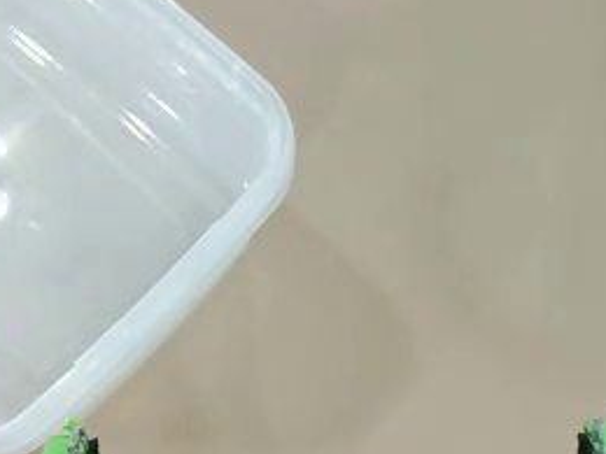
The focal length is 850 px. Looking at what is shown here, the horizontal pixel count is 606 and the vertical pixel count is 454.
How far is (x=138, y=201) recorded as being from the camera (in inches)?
18.48

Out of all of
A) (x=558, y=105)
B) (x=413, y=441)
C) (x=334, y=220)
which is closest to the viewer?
(x=413, y=441)

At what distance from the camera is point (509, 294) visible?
0.463 metres

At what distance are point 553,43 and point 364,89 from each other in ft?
0.442

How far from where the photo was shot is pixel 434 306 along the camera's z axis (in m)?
0.458

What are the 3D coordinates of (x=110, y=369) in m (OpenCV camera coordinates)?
(-0.077, 0.057, 0.329)

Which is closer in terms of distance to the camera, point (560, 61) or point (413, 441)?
point (413, 441)

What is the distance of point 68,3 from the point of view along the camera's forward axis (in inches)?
17.62

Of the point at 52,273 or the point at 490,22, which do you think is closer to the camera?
the point at 52,273

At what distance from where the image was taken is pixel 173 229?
0.465 meters

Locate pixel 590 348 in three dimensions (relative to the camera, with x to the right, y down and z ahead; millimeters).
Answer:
(162, 68, 454)

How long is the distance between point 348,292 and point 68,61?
0.219 meters

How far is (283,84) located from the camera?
50.5 centimetres

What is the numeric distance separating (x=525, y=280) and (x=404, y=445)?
0.387 feet

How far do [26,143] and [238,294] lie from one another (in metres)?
0.156

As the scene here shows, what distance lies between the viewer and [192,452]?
0.420 meters

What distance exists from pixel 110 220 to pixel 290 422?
0.150 m

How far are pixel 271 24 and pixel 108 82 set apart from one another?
0.109 metres

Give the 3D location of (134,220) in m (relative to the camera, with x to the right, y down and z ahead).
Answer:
(-0.094, -0.004, 0.465)

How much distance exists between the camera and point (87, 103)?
0.490 metres

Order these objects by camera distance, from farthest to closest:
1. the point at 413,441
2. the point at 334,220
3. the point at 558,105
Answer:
the point at 558,105 → the point at 334,220 → the point at 413,441

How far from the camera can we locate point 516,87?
0.515 meters
